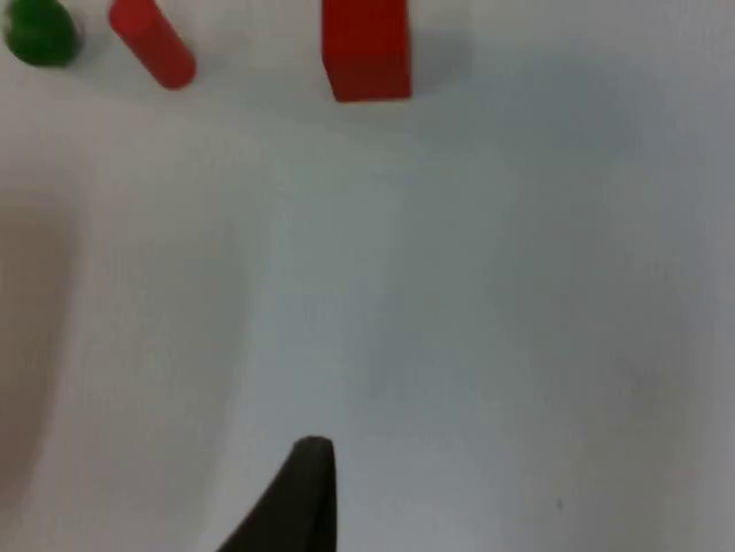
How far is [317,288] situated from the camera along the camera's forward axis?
0.408 m

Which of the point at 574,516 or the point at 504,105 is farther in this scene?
the point at 504,105

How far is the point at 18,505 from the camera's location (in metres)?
0.402

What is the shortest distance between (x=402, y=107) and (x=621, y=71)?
128 mm

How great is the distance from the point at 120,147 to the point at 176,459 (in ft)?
0.652

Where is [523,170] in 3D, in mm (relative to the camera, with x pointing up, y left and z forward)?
(73, -91, 406)

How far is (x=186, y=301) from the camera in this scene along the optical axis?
0.417 m

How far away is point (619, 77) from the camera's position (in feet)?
1.347

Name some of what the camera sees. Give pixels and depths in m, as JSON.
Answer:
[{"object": "red cube", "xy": [368, 48], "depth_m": 0.386}, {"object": "red cylinder", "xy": [152, 44], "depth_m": 0.414}]

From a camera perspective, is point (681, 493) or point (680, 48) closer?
point (681, 493)

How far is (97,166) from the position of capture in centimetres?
44.6

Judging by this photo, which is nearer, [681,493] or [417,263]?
[681,493]

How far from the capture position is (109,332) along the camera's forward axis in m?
0.419

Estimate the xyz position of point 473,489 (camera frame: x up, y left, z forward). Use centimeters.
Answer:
(-10.2, -5.7, 37.2)

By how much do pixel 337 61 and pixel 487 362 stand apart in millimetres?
187

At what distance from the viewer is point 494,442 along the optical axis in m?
0.375

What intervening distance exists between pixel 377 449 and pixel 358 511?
0.034 meters

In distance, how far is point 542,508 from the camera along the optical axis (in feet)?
1.196
